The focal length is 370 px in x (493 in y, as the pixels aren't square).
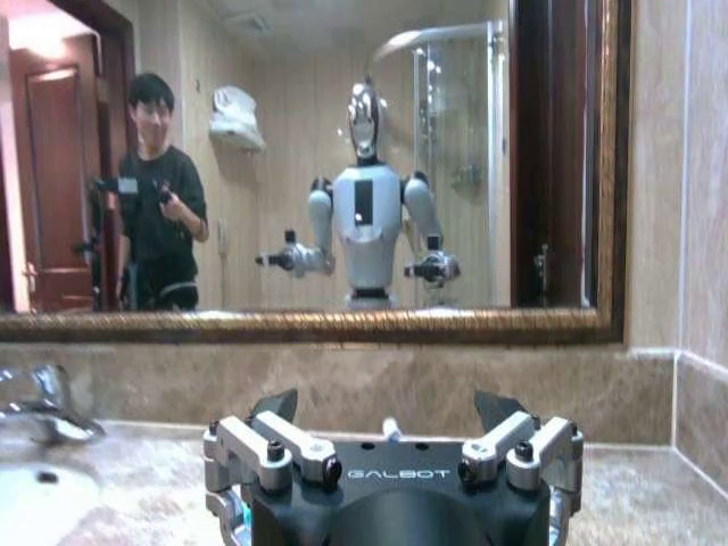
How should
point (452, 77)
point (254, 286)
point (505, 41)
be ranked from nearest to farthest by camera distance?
point (505, 41) < point (452, 77) < point (254, 286)

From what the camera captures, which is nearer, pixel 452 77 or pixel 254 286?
pixel 452 77

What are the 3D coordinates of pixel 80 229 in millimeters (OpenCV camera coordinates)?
(-1785, -243, 2289)

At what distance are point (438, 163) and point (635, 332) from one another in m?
2.323

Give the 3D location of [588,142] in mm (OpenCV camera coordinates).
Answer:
(363, -170, 602)

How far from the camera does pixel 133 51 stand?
232.6 cm

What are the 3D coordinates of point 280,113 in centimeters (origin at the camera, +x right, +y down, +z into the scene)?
(-78.9, -114.7, 336.8)

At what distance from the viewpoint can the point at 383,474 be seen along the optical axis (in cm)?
12.1

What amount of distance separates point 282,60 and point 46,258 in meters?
2.136

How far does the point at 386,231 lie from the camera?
1.519 metres

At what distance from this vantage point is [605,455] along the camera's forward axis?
605 millimetres

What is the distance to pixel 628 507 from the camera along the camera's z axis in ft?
1.617

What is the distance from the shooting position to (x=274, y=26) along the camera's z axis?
2934mm

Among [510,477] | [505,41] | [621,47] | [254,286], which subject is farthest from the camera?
[254,286]

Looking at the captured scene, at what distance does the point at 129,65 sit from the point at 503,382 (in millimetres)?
2628

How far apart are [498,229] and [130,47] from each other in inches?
97.66

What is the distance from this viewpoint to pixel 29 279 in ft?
7.671

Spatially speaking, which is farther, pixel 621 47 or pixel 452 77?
pixel 452 77

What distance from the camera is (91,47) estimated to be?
2.261m

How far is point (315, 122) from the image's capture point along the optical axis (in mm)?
3328

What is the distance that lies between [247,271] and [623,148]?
2.931 meters

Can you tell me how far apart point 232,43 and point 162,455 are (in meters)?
2.899

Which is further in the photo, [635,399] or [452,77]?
[452,77]
